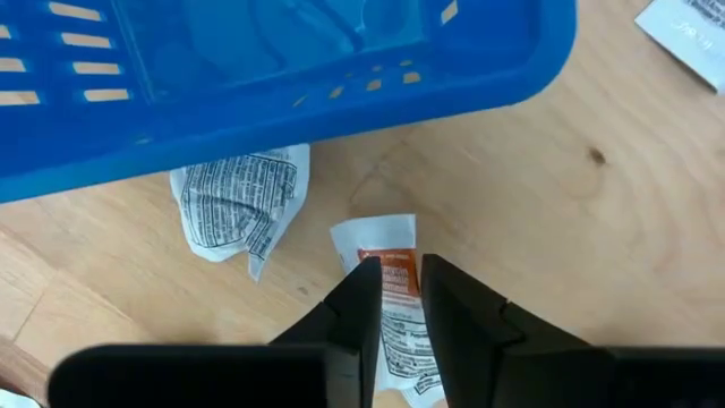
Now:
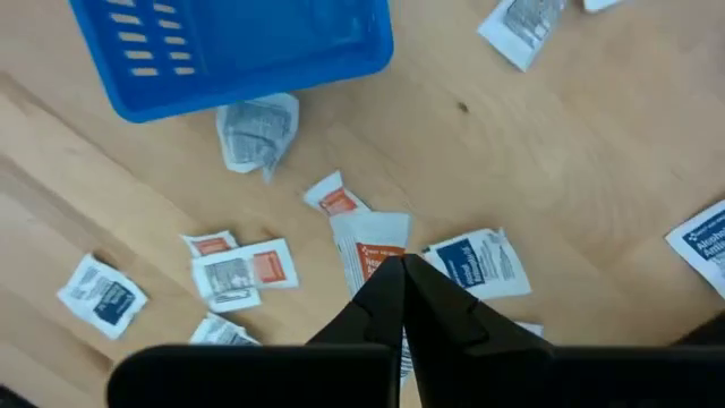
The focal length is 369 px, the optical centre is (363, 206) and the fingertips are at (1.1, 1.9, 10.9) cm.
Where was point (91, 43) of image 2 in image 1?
out of view
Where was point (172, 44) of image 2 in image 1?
[80, 47]
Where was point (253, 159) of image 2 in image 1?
[232, 240]
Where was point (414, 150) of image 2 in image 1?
[505, 226]
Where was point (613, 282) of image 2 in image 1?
out of view
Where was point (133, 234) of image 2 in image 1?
[47, 343]
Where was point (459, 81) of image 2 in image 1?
[593, 110]
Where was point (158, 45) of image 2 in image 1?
[43, 49]
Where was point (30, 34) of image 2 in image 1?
out of view
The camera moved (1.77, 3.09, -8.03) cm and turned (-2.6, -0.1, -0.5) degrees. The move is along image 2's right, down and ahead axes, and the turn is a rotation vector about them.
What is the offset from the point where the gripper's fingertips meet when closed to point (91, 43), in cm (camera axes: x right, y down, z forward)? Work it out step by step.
Match in image 1: out of view, so can't triangulate
Depth ≈ 13.7 cm
Right of the camera ≈ -10.3 cm
Down from the camera ≈ -6.1 cm
From the fingertips = (right, down, depth) - fingertips = (-10.3, -6.1, 13.7) - (1.1, 1.9, 10.9) = (-11.4, -8.0, 2.8) cm
Between the fingers? no
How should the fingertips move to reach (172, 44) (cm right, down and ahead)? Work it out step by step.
Match in image 1: (80, 47)
Lens distortion: small
Corrected for the turn = (80, 47) rotated by (2.6, 0.1, 0.5) degrees = (77, 24)
Shift in x = 77 - 172 = -95 px
Pixels from centre = 77 - 363 = -286 px
Depth = (focal length × move right - pixels from centre × move ahead) / shift = (369 × 1.77 - (-286) × (-8.03)) / (-95) = (653.13 - 2296.58) / (-95) = -1643.45 / (-95) = 17.3 cm
Right of the camera = (x - centre x) × depth / focal length = (172 - 363) × 17.3 / 369 = -9.0 cm
Down from the camera = (y - centre y) × depth / focal length = (44 - 206) × 17.3 / 369 = -7.6 cm
From the fingertips = (right, down, depth) - fingertips = (-9.0, -7.6, 17.3) - (1.1, 1.9, 10.9) = (-10.1, -9.5, 6.4) cm
Between the fingers? no
